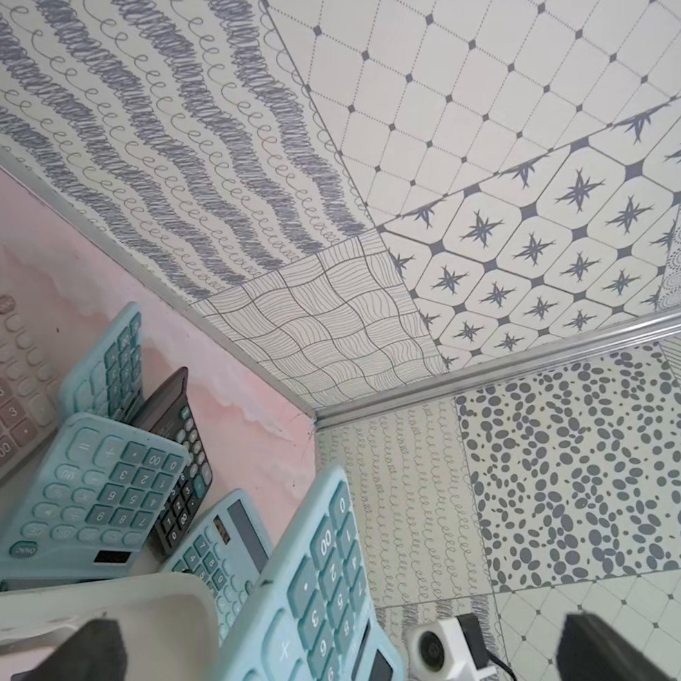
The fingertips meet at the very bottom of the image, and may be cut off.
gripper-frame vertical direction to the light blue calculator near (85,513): down
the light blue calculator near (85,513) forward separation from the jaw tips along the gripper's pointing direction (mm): 210
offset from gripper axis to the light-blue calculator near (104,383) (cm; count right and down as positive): [-19.0, 8.3]
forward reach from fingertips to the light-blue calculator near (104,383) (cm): 27.0
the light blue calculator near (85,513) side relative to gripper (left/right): left
